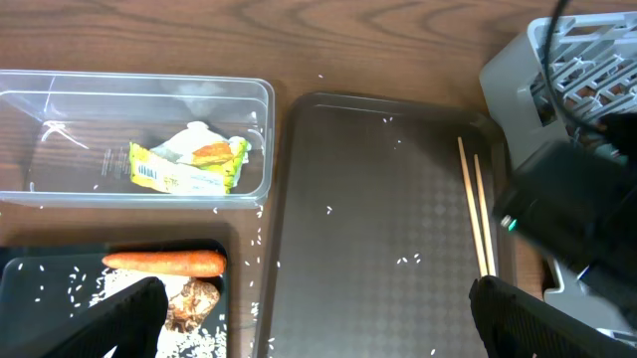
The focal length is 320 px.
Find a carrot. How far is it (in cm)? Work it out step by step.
Position in the image: (195, 264)
Endpoints: (104, 264), (225, 264)
Apparent size = 225 - 104 = 121 px
Real size ≈ 13.7 cm
Distance from the camera = focal length · real size / apparent size = 320 · 13.7 / 121 = 36.2 cm
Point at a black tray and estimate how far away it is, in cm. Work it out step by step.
Position in the image: (354, 303)
Endpoints: (274, 222), (473, 246)
Apparent size = √((473 - 274)² + (246 - 222)²) = 200 px
Real size ≈ 25.1 cm
Distance from the camera = focal length · real size / apparent size = 320 · 25.1 / 200 = 40.2 cm
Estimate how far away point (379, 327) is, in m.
0.372
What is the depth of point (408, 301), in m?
0.382
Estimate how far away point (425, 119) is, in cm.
44.8
